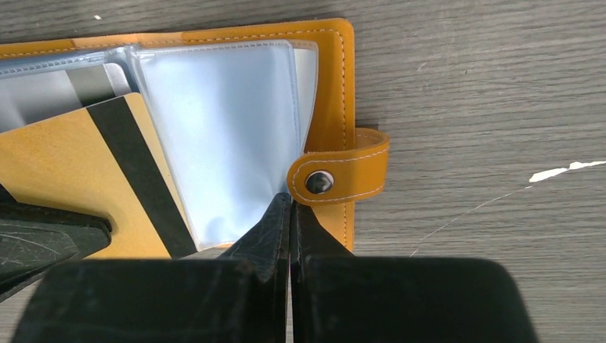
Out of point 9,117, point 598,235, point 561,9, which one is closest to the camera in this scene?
point 561,9

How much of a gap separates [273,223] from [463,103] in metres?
0.082

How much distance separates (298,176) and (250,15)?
0.190 ft

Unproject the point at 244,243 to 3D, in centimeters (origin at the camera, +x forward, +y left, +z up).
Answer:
(9.2, 1.6, -1.9)

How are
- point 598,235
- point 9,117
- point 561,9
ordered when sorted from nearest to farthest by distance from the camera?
point 561,9, point 9,117, point 598,235

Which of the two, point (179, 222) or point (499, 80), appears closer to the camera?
point (499, 80)

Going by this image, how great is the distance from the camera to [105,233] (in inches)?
5.38

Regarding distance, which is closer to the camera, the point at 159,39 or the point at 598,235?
the point at 159,39

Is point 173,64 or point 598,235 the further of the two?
point 598,235

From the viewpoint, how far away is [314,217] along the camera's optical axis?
0.378 ft

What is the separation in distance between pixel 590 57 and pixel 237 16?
0.392 ft

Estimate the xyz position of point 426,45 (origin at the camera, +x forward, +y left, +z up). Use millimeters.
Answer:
(115, -42, 43)

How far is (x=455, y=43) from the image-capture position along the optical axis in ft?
0.374

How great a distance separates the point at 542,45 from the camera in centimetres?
11.2

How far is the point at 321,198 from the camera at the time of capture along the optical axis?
0.119 meters

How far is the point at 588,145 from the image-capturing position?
0.422 ft

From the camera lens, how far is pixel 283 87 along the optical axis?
117mm

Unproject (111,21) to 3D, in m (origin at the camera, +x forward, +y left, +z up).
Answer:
(0.120, 0.070, 0.054)

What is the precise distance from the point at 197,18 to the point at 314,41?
42 millimetres

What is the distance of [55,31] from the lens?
0.124m

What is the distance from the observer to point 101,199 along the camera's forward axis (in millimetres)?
133

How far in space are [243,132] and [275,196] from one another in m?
0.030

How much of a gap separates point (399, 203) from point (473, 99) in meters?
0.052
